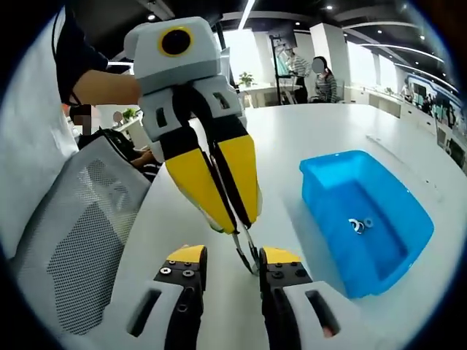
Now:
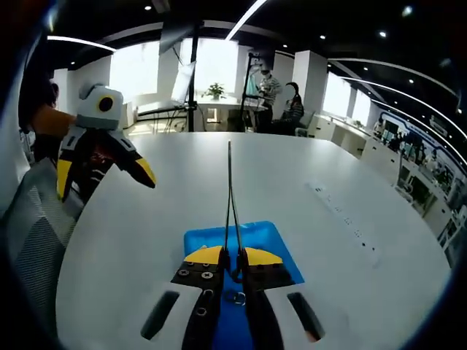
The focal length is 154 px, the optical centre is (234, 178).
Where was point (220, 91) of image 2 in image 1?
[250, 78]
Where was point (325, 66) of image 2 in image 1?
[342, 36]
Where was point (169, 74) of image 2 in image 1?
hidden
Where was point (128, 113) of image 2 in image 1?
hidden
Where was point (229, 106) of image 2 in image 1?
[264, 90]
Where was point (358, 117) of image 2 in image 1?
[387, 83]
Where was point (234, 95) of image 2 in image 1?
[264, 80]
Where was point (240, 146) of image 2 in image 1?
[296, 114]
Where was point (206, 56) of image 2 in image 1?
hidden
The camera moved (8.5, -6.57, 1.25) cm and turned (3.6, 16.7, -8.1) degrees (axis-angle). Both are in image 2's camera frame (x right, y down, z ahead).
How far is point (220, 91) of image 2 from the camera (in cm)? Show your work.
Match in image 1: (250, 78)
Lens distortion: too large to triangulate
Depth ≈ 273.8 cm
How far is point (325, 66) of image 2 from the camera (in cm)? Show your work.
Match in image 1: (342, 36)
Lens distortion: too large to triangulate
Depth ≈ 281.5 cm
